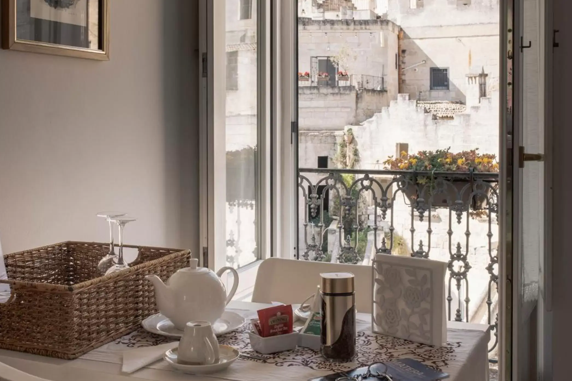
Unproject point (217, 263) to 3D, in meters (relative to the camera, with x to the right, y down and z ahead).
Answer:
(-0.26, 0.28, 2.74)

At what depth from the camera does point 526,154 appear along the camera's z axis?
1.99m

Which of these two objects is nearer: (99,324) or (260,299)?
(99,324)

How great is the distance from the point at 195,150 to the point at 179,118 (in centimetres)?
14

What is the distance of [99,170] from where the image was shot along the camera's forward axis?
228 cm

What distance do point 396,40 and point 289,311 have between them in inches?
92.4

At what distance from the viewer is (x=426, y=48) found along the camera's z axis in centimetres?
357

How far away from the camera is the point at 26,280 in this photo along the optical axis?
5.98 feet

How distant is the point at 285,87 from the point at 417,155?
2.52 feet

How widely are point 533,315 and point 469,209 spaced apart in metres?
1.12

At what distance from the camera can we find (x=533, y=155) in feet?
6.66

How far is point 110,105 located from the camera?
2320 millimetres

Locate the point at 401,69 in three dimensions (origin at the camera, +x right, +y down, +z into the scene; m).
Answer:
(0.59, -0.62, 3.65)

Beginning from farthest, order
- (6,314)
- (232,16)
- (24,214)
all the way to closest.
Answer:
(232,16) → (24,214) → (6,314)

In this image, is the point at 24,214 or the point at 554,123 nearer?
the point at 24,214

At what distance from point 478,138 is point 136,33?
1807mm

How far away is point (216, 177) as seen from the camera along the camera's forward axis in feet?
8.97

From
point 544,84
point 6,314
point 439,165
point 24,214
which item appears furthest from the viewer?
point 439,165

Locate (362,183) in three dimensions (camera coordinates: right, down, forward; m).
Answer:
(0.40, -0.04, 3.77)

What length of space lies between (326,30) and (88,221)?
1.87 meters

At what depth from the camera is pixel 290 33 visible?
342 cm

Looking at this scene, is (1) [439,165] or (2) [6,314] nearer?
(2) [6,314]

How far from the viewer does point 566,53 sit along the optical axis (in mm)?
2474
